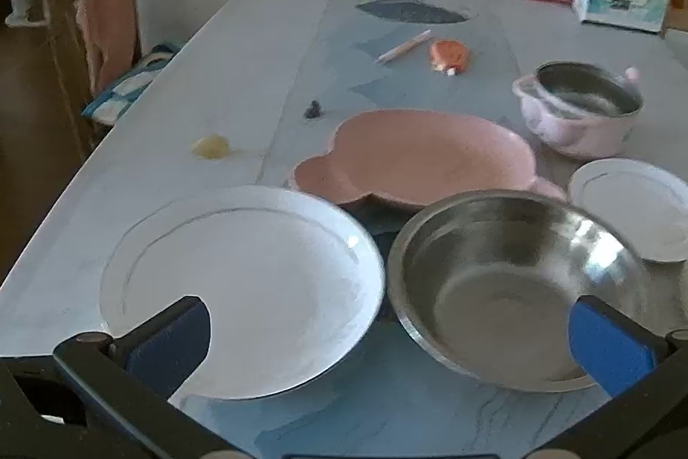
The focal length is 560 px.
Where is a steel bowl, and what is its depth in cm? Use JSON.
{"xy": [516, 290], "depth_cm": 42.6}
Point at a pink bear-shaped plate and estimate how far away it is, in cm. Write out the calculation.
Pixel: (419, 160)
Edges: (304, 160), (536, 160)
Size in pixels = 536 - 304 = 232 px
Real size ~ 22.0 cm
Depth = focal length * real size / size in pixels = 560 * 22.0 / 232 = 53.1 cm
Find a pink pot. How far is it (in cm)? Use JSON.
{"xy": [579, 111], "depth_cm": 53.0}
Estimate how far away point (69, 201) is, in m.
0.466
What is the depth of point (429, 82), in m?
0.705
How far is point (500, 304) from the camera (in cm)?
41.4
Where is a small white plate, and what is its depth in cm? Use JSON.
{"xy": [639, 204], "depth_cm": 52.3}
